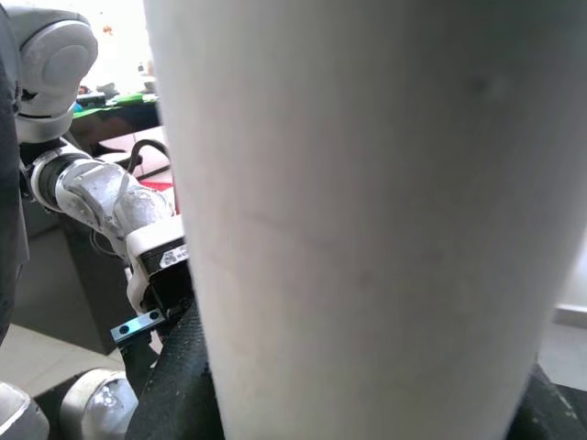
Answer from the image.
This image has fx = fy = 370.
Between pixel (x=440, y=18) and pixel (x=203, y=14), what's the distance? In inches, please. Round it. about 1 inch
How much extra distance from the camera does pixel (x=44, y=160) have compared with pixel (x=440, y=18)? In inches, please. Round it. about 12 inches
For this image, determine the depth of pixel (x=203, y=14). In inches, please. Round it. about 2 inches
